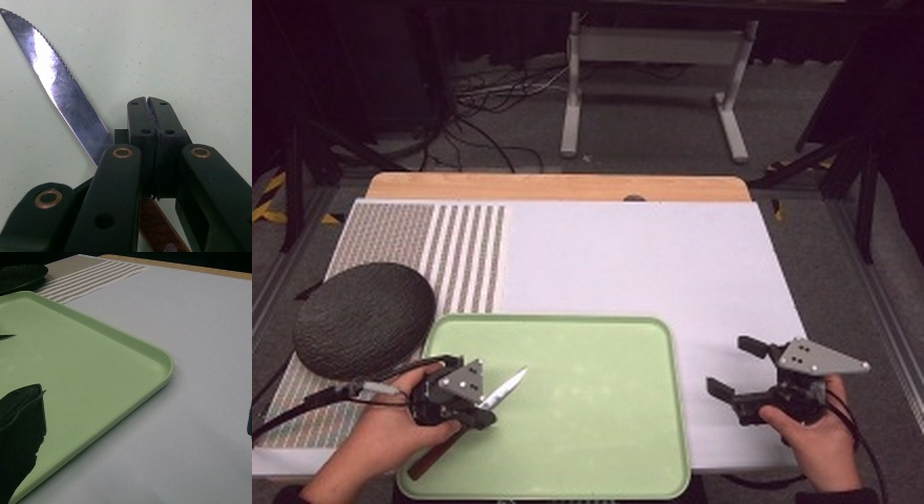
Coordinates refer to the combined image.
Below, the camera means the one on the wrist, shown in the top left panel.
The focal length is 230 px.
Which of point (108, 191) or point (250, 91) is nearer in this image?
point (108, 191)

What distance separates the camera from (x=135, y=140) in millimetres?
80

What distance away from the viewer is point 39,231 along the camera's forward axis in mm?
50

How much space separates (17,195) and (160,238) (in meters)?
0.068

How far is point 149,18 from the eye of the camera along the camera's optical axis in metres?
0.126

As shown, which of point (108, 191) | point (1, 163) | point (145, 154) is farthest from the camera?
point (1, 163)

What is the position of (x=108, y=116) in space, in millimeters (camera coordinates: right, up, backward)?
(-8, 4, -113)

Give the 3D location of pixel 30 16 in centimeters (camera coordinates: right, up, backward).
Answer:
(-5.1, 5.8, -12.1)

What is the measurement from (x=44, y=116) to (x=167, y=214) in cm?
7.4

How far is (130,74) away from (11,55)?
0.203 feet

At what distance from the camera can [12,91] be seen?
114 mm

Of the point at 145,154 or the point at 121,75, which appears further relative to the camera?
the point at 121,75

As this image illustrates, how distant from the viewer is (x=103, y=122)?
0.110 m

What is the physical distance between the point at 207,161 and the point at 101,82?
6.9 cm

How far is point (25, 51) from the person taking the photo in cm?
11.8

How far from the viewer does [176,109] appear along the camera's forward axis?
11.9cm

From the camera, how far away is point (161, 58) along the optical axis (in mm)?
123

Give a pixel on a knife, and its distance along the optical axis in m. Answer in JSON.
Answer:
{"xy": [55, 83], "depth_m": 0.115}
